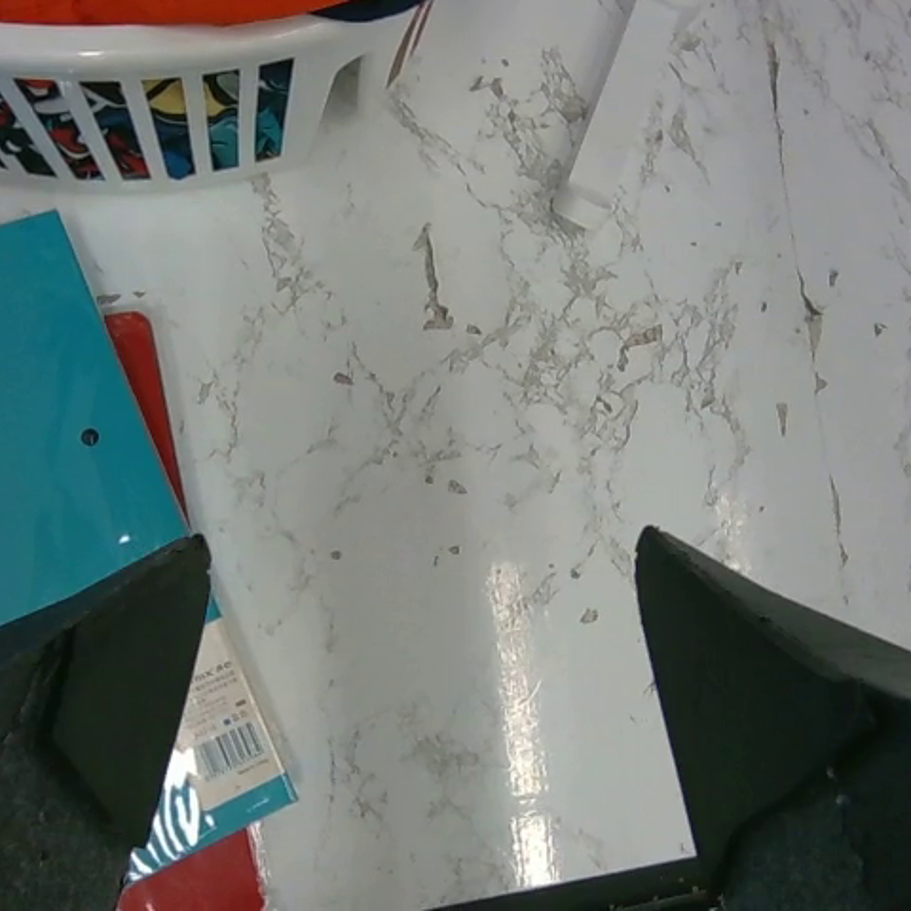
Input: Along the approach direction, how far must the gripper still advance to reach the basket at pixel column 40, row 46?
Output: The basket at pixel column 40, row 46 is 17.1 centimetres ahead.
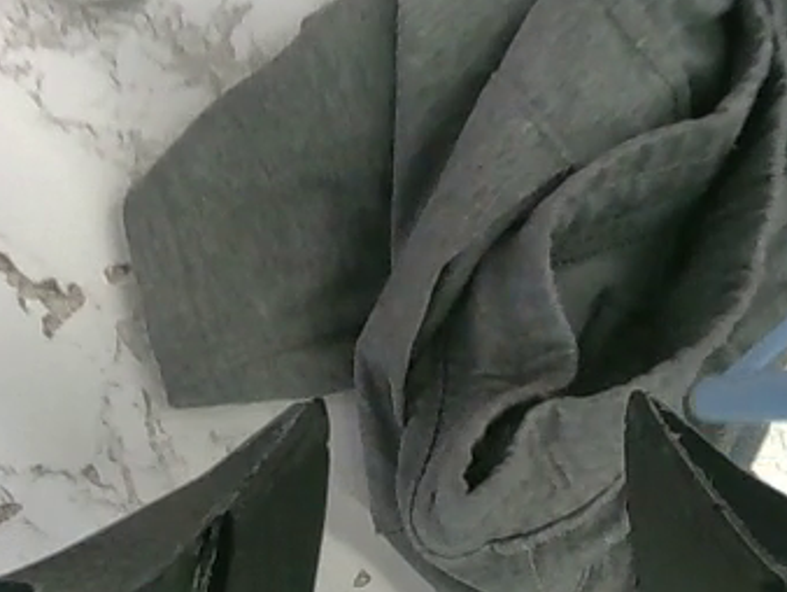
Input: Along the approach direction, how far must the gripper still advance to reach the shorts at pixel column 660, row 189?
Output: The shorts at pixel column 660, row 189 is 11.2 centimetres ahead.
